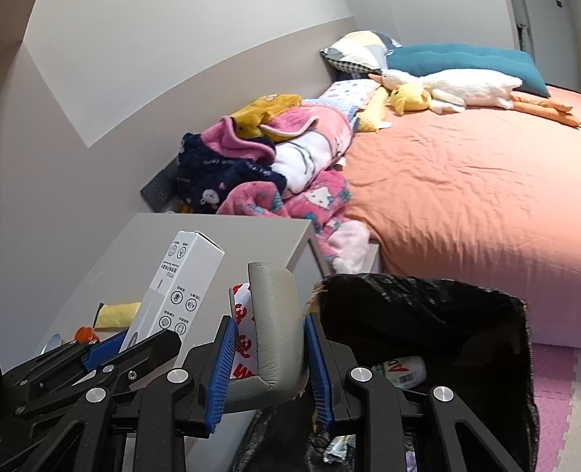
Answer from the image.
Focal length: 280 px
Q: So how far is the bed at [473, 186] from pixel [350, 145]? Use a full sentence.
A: The vector from the bed at [473, 186] to pixel [350, 145] has a length of 51.5 cm.
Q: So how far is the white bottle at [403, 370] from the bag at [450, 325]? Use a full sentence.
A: The vector from the white bottle at [403, 370] to the bag at [450, 325] has a length of 13.6 cm.
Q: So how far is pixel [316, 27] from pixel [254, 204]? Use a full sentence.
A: The vector from pixel [316, 27] to pixel [254, 204] has a length of 148.4 cm.
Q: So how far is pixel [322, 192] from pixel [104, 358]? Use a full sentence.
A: The vector from pixel [322, 192] to pixel [104, 358] has a length of 64.6 cm.
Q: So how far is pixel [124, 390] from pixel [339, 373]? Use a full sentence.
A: The vector from pixel [124, 390] to pixel [339, 373] has a length of 10.0 cm.
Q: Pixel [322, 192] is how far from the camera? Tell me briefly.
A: The z-distance from the camera to pixel [322, 192] is 71.8 cm.
